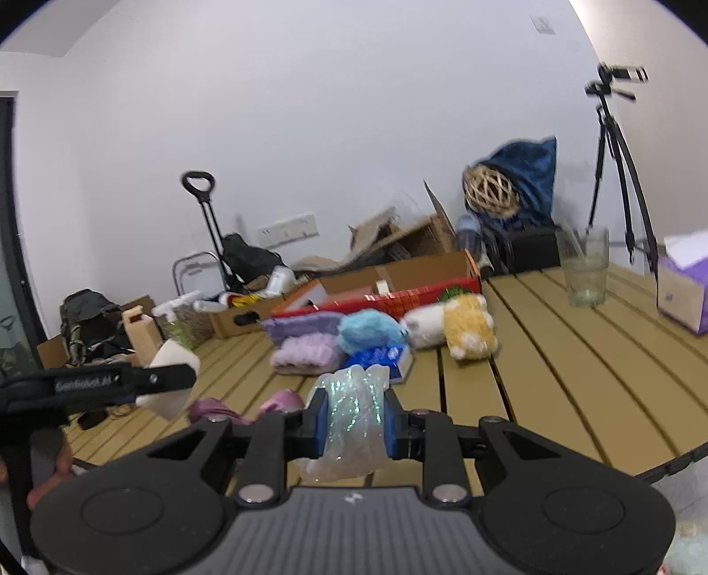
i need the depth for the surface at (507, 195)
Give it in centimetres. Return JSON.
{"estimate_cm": 91.7}
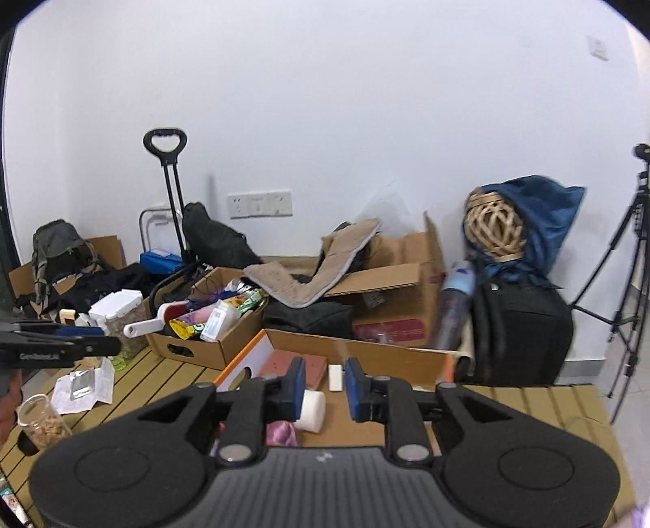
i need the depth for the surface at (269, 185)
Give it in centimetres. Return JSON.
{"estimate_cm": 99.9}
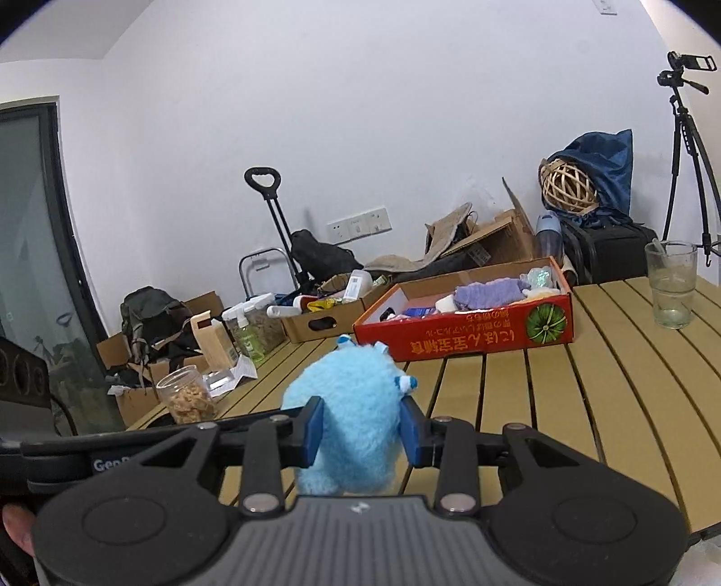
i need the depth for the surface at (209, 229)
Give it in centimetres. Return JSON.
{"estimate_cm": 149.9}
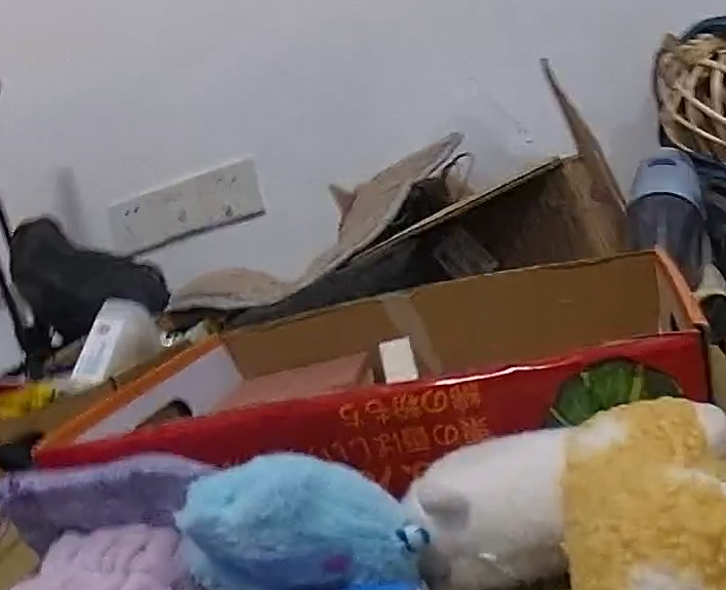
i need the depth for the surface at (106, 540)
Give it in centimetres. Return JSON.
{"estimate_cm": 28.5}
